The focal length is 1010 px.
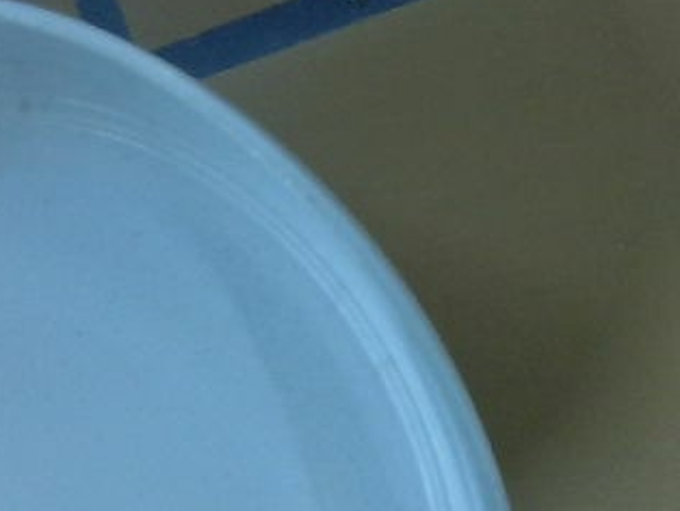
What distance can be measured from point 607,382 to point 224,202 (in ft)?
0.354

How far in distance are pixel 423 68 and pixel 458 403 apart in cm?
9.6

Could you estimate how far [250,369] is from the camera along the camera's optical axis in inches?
7.11

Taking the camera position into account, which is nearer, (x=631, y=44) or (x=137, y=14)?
(x=631, y=44)

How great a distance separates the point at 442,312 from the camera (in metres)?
0.237

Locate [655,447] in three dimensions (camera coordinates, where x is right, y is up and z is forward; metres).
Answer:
(0.074, -0.045, 0.231)

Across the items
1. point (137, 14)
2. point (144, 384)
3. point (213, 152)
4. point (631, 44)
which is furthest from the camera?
point (137, 14)

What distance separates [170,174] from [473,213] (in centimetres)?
8.3

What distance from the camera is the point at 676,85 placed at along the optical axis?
0.217m

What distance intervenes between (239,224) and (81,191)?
3.0 cm

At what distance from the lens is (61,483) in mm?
202

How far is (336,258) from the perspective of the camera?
0.547 feet

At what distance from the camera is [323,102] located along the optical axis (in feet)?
0.774

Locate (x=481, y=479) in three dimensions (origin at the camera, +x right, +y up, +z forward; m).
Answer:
(0.023, -0.036, 0.159)

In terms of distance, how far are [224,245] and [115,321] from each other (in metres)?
0.028

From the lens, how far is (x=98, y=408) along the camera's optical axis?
7.66 inches

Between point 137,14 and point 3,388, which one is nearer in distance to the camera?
point 3,388

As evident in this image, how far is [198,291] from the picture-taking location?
180 millimetres

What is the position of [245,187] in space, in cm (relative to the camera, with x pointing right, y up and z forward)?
(-1.5, 1.1, 17.0)

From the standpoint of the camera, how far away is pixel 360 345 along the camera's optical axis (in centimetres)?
16.8

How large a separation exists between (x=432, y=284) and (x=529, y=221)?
27mm

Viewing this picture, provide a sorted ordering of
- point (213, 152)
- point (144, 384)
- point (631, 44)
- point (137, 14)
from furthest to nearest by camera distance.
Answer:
point (137, 14) → point (631, 44) → point (144, 384) → point (213, 152)

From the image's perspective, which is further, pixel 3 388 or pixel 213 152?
pixel 3 388
